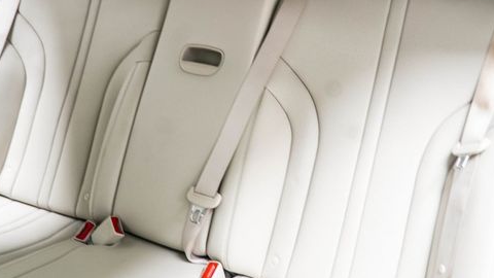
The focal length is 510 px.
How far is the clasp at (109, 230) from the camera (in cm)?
110.8
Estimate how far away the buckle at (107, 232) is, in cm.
110.8
